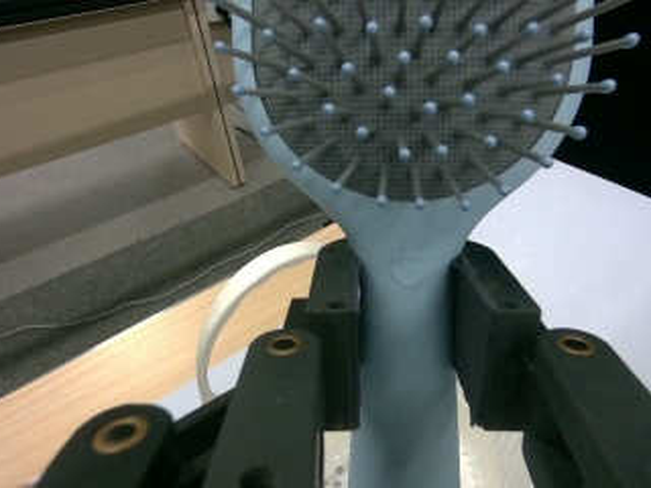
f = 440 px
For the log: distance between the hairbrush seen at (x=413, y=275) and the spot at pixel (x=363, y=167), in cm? 2.4 cm
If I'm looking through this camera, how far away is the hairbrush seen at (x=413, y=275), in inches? 3.5 in
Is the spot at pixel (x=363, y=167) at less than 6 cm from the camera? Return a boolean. false
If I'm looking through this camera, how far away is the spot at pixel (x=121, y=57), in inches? 53.0 in
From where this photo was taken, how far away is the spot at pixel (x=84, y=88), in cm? 133.7 cm
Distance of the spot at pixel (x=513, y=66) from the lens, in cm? 7.7 cm
